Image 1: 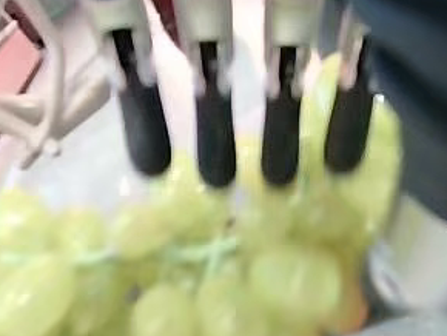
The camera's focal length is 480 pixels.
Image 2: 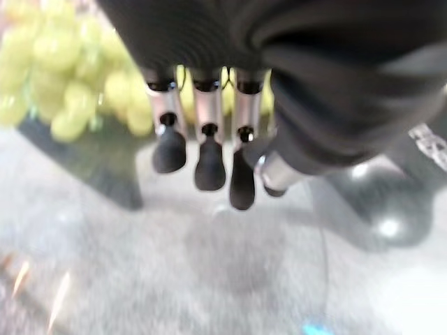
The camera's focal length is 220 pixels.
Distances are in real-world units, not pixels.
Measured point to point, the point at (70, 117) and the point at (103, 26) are 69 mm apart.
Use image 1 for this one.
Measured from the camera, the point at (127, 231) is 162 mm away.
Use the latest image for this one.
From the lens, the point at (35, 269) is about 510 mm away.
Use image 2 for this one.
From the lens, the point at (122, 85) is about 157 mm away.
